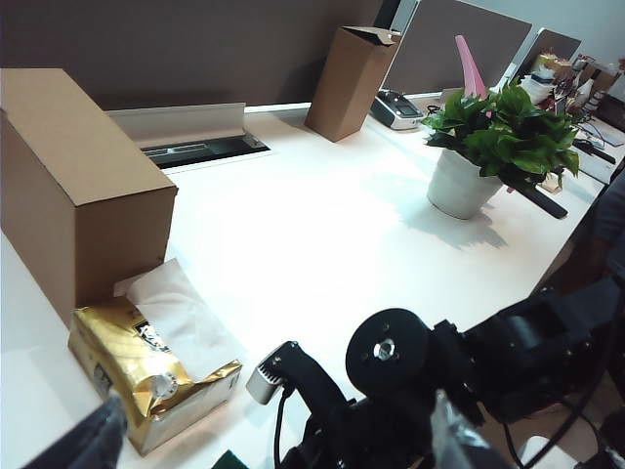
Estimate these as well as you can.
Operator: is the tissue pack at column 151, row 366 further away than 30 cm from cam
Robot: Yep
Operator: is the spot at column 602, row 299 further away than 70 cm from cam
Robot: Nope
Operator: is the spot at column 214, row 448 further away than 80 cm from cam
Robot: Nope
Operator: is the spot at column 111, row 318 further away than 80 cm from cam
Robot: Nope
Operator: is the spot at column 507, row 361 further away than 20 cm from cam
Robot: Yep
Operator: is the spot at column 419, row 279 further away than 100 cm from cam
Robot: Nope
